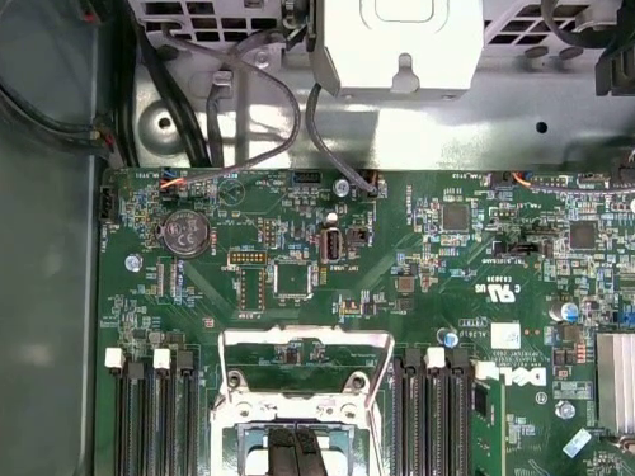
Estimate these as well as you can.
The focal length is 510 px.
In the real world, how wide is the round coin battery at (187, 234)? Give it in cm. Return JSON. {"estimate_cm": 2.3}
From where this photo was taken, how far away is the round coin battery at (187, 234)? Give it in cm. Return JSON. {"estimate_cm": 22.5}
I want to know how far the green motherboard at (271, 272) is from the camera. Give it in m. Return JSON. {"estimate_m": 0.229}
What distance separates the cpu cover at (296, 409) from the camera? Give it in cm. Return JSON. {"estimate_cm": 21.9}
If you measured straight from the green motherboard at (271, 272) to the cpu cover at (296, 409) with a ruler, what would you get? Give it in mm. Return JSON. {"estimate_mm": 61}
